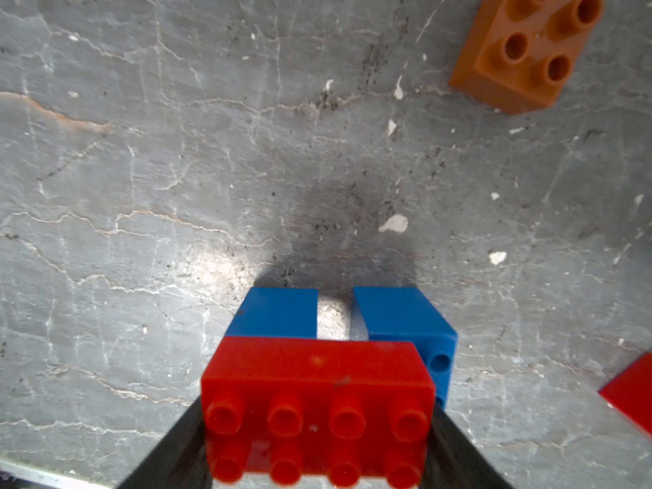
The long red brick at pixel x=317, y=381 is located 35 millimeters from the end effector's fingertips.
